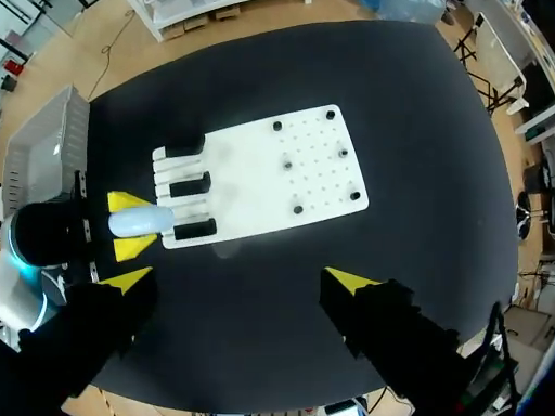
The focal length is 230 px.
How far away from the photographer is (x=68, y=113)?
26.3cm

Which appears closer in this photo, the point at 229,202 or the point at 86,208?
the point at 86,208

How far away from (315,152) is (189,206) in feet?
0.629

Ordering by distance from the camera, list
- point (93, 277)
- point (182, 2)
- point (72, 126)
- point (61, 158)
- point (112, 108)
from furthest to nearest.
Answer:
point (182, 2)
point (112, 108)
point (72, 126)
point (61, 158)
point (93, 277)

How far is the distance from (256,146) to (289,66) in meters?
0.156

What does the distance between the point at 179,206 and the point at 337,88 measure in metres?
0.302

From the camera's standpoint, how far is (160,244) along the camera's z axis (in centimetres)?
30.8

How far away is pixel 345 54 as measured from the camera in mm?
322

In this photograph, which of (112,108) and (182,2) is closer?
(112,108)

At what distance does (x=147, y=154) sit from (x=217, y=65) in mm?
195

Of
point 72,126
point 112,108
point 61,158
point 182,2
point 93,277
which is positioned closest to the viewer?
point 93,277

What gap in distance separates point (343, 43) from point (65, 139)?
0.532 m

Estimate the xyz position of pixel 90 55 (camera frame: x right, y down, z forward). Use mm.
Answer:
(-1645, -1372, 1187)

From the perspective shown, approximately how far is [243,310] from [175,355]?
155 mm

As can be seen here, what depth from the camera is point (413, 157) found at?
306 mm

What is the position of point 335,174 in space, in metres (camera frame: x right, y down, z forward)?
(0.079, -0.044, 0.302)

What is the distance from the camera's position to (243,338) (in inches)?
11.64

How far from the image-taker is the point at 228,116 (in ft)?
1.051

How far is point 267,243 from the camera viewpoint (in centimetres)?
30.4

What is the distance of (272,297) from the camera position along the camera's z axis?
11.79 inches

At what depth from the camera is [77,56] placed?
3.923ft

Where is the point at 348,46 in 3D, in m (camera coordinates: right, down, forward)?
(0.139, -0.286, 0.324)
